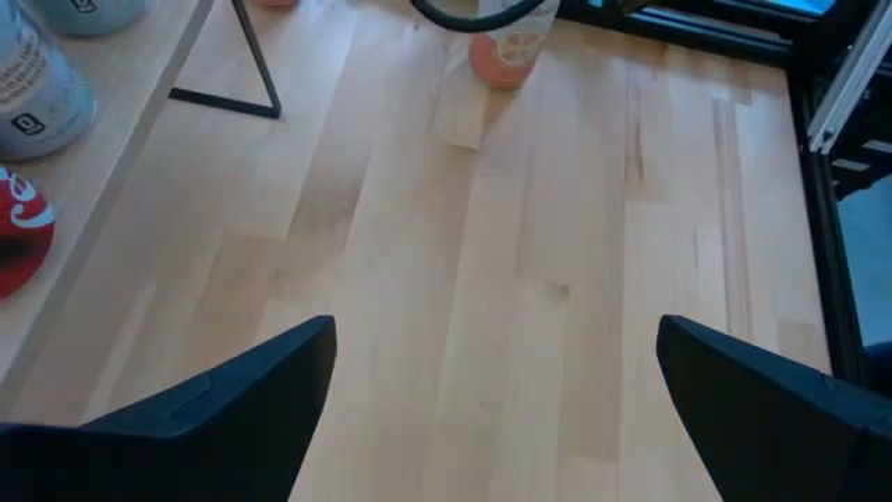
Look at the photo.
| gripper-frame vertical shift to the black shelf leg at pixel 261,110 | Up by 4.0 cm |
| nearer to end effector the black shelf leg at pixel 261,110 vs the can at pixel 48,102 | The can |
